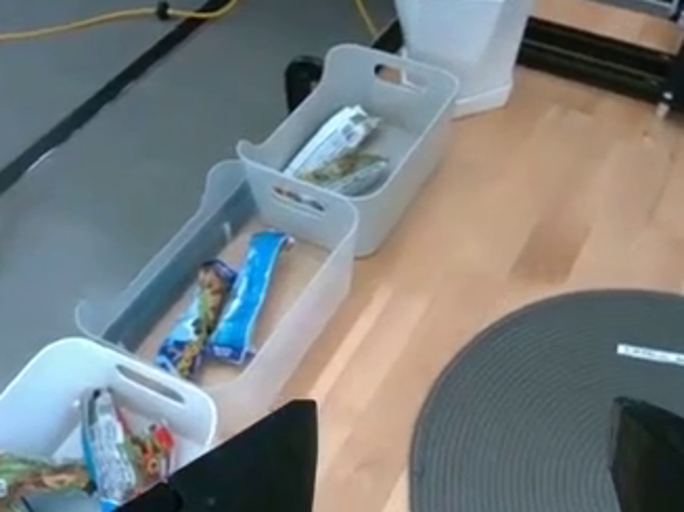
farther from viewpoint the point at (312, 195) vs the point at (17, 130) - The point at (17, 130).
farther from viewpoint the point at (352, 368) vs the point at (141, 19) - The point at (141, 19).
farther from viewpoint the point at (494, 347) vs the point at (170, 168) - The point at (170, 168).
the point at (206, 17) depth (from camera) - 8.2 feet.
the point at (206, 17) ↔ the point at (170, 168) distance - 2.6 feet.
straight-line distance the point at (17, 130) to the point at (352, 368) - 6.2 feet.
